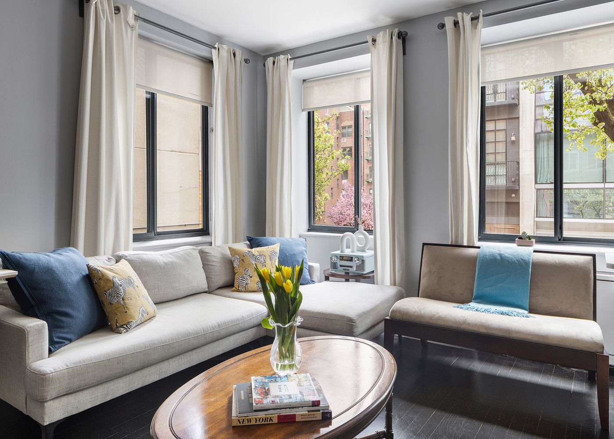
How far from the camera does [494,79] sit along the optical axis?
3.40m

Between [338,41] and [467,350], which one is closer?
[467,350]

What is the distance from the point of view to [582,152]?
10.8 ft

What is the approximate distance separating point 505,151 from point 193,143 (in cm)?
286

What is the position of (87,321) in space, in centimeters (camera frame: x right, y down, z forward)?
(-118, 54, 225)

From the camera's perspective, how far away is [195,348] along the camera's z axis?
8.22 ft

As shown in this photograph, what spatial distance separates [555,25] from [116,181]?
136 inches

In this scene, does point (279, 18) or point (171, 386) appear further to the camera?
point (279, 18)

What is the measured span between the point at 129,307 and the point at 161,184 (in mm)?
1681

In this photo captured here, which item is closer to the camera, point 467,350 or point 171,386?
point 171,386

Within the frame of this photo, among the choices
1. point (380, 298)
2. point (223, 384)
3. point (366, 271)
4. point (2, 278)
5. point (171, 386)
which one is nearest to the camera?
point (223, 384)

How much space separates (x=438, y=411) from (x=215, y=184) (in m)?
2.64

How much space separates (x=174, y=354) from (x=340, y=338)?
94 centimetres

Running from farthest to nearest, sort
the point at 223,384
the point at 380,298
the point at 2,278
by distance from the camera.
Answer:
1. the point at 380,298
2. the point at 2,278
3. the point at 223,384

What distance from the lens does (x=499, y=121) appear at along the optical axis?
3594mm

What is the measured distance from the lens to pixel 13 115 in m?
2.65

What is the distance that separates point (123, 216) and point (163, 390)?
1.30m

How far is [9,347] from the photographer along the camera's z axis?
1942 mm

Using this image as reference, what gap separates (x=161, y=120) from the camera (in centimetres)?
379

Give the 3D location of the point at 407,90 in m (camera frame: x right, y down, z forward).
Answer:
(0.87, -1.12, 3.63)

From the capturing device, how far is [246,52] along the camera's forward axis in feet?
14.3

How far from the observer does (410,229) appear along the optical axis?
3.68m

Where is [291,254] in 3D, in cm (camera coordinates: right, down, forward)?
(-13, 31, 364)
